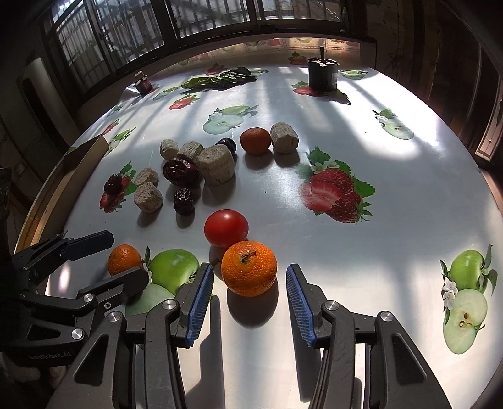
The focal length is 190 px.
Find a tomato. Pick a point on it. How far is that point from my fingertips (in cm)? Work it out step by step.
Where the fingertips would meet: at (250, 270), depth ≈ 12.9 cm
Tomato: at (226, 227), depth ≈ 12.7 cm
Forward = object depth − fingertip depth = 12.7 − 12.9 = -0.2 cm
Right of the fingertips ≈ -1.6 cm
Down from the fingertips ≈ -2.9 cm
Total distance = √(forward² + right² + down²) = √((-0.2)² + (-1.6)² + (-2.9)²) = 3.3 cm
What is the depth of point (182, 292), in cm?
8.5
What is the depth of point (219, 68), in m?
0.480
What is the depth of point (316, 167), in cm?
17.6
